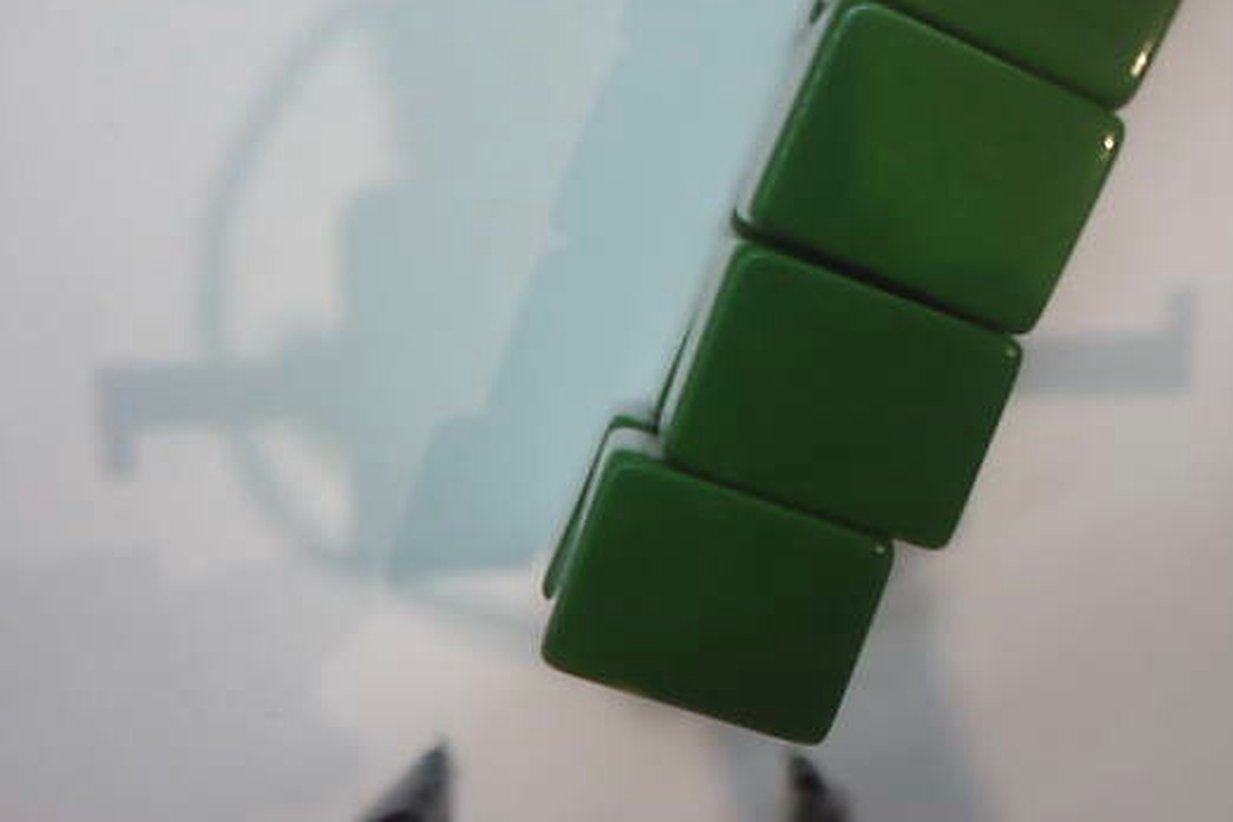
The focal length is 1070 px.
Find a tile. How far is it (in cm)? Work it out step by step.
Location: (938, 168)
Endpoints: (794, 106), (1075, 236)
Size in the image = √((1075 - 794)² + (236 - 106)²) = 310 px
Physical size ≈ 4.3 cm
Depth = focal length · physical size / size in the image = 1070 · 4.3 / 310 = 14.8 cm
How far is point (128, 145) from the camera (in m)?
0.18
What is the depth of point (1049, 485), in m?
0.20
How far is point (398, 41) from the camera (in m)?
0.18
